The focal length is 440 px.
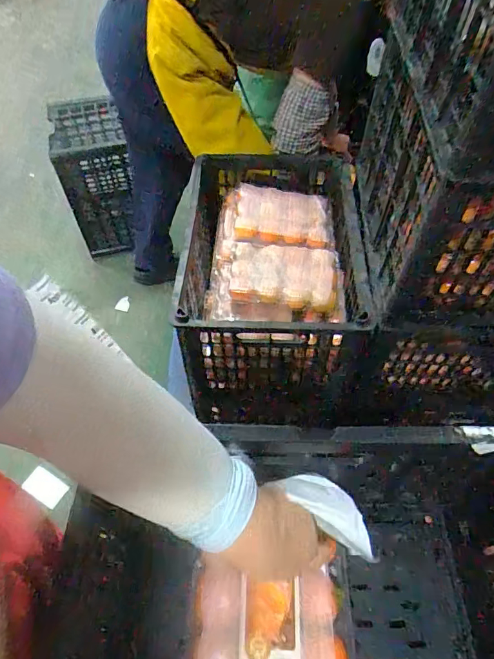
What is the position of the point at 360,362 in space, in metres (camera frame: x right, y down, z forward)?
(0.233, 0.067, 0.903)

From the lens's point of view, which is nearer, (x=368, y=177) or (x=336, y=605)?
(x=336, y=605)

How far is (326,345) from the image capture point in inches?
31.44

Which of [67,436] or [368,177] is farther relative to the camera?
[368,177]

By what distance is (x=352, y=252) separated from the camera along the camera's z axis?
92.0cm

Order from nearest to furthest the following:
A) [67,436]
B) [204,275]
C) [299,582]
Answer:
[67,436] < [299,582] < [204,275]

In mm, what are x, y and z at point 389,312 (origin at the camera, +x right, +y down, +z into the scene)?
(239, -29, 737)

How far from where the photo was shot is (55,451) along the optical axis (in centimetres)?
30.0

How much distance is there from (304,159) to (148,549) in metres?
0.930

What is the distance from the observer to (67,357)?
29.7 cm

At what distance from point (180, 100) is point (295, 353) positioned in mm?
681

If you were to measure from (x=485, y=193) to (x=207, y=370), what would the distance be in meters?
0.560

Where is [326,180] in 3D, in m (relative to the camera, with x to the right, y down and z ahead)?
(0.201, -0.375, 1.107)

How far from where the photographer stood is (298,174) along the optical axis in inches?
43.42

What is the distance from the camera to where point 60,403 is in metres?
0.299

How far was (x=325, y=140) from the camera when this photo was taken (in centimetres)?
106.9

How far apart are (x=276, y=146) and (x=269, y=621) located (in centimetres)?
97.9

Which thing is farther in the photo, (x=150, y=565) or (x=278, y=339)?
(x=278, y=339)

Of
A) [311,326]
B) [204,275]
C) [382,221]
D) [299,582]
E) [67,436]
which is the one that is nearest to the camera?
[67,436]

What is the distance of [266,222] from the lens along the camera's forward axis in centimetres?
97.0

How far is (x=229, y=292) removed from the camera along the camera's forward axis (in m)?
0.856

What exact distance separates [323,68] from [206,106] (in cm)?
27.3

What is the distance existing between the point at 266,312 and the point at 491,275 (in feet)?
1.280
